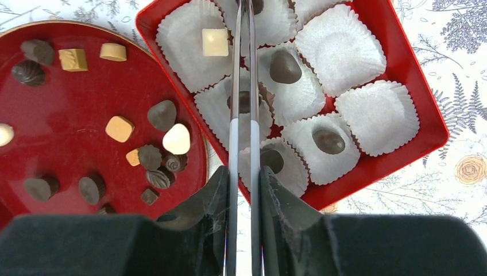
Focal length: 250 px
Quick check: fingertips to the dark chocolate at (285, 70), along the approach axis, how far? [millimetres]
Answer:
Approximately 143 mm.
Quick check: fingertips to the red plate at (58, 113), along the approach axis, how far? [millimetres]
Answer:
Approximately 133 mm.
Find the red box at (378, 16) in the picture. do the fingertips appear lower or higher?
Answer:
In the picture, the fingertips appear lower than the red box at (378, 16).
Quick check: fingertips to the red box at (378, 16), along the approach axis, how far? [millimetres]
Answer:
Approximately 161 mm.
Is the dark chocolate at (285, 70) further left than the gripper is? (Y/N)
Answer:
N
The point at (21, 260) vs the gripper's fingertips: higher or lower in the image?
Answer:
The point at (21, 260) is lower in the image.
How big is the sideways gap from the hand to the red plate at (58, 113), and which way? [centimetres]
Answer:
22.5 cm left, roughly.
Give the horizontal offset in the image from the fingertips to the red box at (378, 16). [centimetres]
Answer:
Maybe 12.8 cm right.
